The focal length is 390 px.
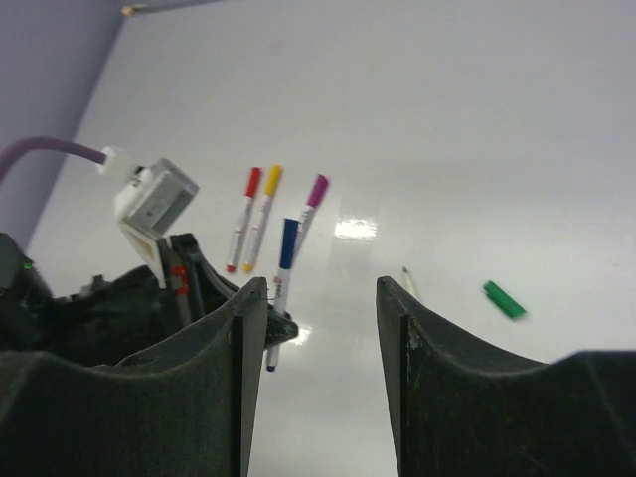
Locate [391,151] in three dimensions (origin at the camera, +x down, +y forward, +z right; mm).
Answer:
(-109, 461, 78)

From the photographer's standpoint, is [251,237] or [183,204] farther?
[251,237]

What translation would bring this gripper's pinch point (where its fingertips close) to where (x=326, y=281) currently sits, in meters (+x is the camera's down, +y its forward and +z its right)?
(0.026, 0.287, 0.003)

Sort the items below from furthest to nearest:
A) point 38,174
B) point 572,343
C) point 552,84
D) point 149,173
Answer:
point 38,174 → point 552,84 → point 572,343 → point 149,173

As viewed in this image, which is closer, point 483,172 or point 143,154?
point 483,172

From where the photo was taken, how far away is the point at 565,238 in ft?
1.200

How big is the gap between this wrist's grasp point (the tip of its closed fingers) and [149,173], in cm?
13.9

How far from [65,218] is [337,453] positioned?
22.21 inches

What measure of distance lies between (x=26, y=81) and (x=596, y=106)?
0.828m

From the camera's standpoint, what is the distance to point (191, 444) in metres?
0.069

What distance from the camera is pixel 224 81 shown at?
0.601 meters

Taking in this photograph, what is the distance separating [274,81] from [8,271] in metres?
0.463

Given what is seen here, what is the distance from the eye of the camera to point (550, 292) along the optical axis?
356 mm

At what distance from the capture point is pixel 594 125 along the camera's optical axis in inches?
15.30

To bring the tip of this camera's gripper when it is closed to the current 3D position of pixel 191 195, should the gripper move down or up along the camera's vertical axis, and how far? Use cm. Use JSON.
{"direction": "up", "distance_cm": 4.5}

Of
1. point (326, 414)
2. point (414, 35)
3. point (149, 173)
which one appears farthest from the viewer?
point (414, 35)

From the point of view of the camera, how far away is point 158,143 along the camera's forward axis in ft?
1.997

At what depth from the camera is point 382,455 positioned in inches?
14.27

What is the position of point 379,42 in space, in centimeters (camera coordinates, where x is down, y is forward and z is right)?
(-27.1, 52.0, 7.3)

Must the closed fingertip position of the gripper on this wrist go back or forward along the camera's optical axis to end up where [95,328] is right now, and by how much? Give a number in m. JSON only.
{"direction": "forward", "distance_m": 0.090}

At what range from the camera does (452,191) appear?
1.375ft

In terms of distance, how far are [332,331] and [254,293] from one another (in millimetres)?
306

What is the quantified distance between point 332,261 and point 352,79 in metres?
0.250

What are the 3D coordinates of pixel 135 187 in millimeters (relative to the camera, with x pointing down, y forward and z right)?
(-33, 226, -110)

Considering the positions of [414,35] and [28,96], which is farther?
[28,96]

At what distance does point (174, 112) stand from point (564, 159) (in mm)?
548

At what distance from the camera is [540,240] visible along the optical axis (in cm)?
37.3
